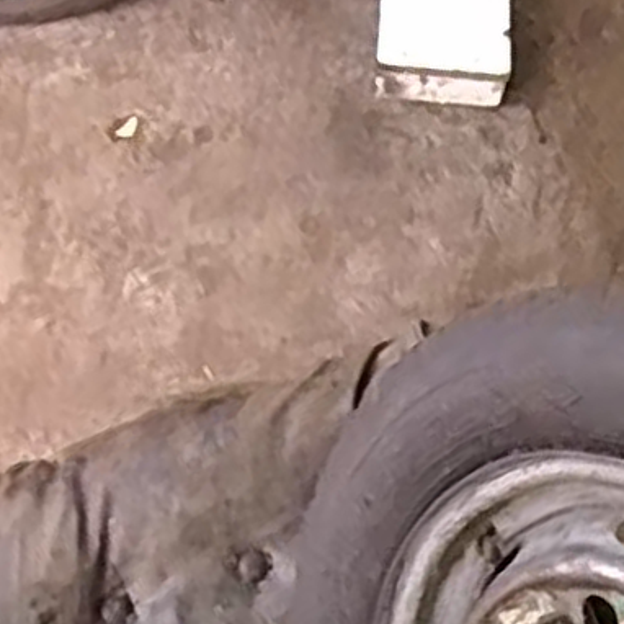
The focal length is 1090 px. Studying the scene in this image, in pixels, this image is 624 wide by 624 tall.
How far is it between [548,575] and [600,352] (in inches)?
5.16

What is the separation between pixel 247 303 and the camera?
4.897 ft

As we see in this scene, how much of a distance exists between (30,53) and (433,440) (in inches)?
48.67

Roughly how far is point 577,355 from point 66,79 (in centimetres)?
124.6

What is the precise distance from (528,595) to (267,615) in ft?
0.99

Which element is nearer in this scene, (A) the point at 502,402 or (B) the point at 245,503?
(A) the point at 502,402

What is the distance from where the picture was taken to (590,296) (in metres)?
0.56

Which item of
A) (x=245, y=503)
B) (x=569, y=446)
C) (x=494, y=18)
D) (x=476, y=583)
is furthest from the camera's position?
(x=494, y=18)

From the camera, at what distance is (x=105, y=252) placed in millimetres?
1515

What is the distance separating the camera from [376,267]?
1516 millimetres

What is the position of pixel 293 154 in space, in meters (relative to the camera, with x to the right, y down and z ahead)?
(-0.026, -0.228, 1.577)

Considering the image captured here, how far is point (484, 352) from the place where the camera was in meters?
0.59

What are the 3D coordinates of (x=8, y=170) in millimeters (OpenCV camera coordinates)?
(-418, -199, 1575)

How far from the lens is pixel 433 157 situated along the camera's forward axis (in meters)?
1.57

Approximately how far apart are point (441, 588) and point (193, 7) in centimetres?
120.9

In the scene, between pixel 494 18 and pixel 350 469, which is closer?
pixel 350 469

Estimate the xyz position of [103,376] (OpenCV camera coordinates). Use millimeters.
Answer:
(-265, 81, 1468)

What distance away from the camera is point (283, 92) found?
1602 mm

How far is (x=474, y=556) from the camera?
2.173ft

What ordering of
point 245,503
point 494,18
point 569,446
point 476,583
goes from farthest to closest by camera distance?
point 494,18 → point 245,503 → point 476,583 → point 569,446

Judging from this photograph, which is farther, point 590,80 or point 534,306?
point 590,80

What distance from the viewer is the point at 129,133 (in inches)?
62.42

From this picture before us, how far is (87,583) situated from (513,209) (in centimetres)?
91.2
